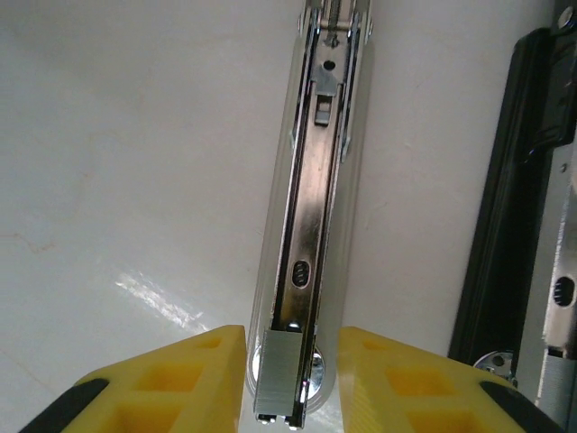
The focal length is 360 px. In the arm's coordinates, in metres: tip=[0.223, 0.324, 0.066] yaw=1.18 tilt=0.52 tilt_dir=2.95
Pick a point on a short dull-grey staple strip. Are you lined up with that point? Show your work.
Short dull-grey staple strip: at (281, 383)
Going straight down, the gripper lands at: (299, 321)
Offset right in the image ≈ -0.005 m
Offset up in the image ≈ -0.018 m
Image right, in the arm's axes = (cos(yaw), sin(yaw)) = (cos(1.18), sin(1.18)) = (0.381, 0.925)
Image up, in the arm's axes = (-sin(yaw), cos(yaw)) = (-0.925, 0.381)
Move = offset right × image right + offset up × image up = -0.005 × (0.381, 0.925) + (-0.018) × (-0.925, 0.381) = (0.015, -0.011) m
Goal = tip + move = (0.223, 0.324) + (0.015, -0.011) = (0.238, 0.313) m
Distance to move = √(0.015² + (-0.011)²) = 0.019 m
Lined up (within 0.02 m)? 0.019 < 0.02, so yes
